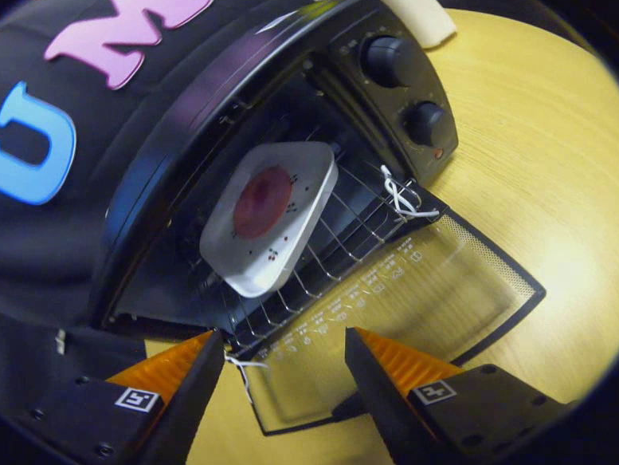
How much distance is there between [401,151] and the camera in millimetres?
165

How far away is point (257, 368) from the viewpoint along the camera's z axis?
25.3 cm

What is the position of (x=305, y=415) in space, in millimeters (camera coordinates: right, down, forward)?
(2, 209, 199)

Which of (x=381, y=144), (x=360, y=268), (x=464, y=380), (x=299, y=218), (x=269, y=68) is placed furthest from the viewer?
(x=360, y=268)

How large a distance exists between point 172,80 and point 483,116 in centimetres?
62.0

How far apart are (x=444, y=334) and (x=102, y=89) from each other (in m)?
0.77

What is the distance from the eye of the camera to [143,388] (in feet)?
0.23

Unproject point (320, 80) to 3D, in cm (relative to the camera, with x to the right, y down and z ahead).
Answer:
(0.8, -8.8, 11.1)

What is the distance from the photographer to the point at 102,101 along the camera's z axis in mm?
384

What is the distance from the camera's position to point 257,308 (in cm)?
24.0

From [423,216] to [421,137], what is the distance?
62mm

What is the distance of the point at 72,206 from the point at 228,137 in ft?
2.31

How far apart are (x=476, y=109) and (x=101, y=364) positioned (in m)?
0.98

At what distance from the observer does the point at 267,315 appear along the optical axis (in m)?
0.22

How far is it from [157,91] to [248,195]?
483 millimetres

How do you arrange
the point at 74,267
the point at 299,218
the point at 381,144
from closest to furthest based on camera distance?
1. the point at 381,144
2. the point at 299,218
3. the point at 74,267

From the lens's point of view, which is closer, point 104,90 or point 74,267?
point 104,90

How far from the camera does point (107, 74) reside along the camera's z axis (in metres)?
0.35

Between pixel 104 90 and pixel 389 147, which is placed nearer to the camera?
pixel 389 147

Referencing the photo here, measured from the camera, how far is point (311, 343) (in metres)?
0.23

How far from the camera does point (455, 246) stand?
7.71 inches

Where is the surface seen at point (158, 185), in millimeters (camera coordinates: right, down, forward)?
(-69, -25, 104)

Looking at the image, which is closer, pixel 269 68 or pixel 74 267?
pixel 269 68
